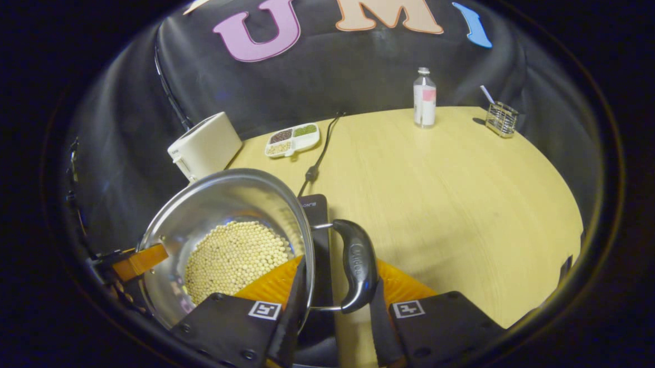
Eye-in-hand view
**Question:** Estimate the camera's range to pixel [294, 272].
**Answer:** In camera coordinates, pixel [294, 272] has a depth of 4.4 in.

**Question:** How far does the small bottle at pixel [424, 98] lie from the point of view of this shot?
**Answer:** The estimated depth of the small bottle at pixel [424, 98] from the camera is 14.4 in.

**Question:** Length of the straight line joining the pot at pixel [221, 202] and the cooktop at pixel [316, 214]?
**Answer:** The real-world distance between the pot at pixel [221, 202] and the cooktop at pixel [316, 214] is approximately 5.5 in.

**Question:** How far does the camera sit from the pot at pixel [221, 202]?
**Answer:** From where the picture was taken, the pot at pixel [221, 202] is about 9.0 in away.

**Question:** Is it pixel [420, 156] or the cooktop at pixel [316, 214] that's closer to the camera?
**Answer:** Between pixel [420, 156] and the cooktop at pixel [316, 214], the lens is nearest to the cooktop at pixel [316, 214].

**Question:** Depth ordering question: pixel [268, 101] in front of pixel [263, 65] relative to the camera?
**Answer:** no

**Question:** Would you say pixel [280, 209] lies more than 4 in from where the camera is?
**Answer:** yes

